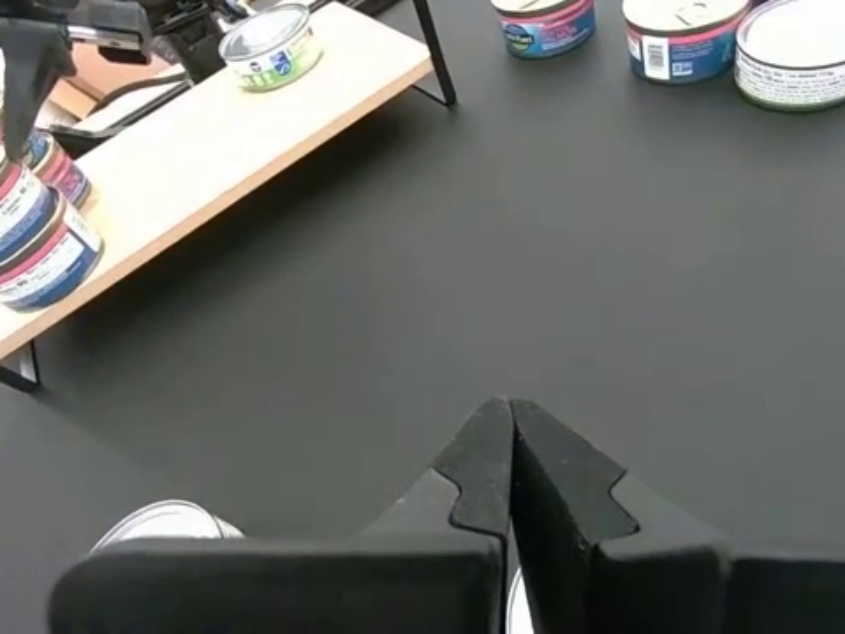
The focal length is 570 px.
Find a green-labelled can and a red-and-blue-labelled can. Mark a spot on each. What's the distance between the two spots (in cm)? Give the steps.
Green-labelled can: pixel (270, 50), depth ≈ 46.5 cm
Red-and-blue-labelled can: pixel (539, 41), depth ≈ 47.2 cm
Difference across the image ≈ 22.1 cm
Depth difference = 47.2 - 46.5 = 0.7 cm
Distance = √(difference across the image² + depth difference²) = √(22.1² + 0.7²) = 22.1 cm
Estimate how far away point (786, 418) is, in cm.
25.4
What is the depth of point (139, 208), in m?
0.434
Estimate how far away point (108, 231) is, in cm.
42.8
